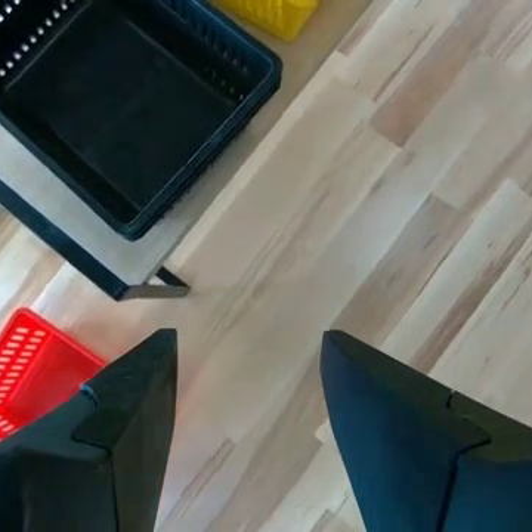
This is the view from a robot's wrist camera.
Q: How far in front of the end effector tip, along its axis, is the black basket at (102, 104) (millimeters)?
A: 202 millimeters
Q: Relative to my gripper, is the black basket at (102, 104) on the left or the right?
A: left
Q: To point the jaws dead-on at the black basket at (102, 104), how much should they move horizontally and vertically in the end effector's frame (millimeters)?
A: 77 millimeters to the left and 51 millimeters up
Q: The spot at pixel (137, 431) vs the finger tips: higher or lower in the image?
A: lower
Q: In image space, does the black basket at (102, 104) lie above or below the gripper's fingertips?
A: above
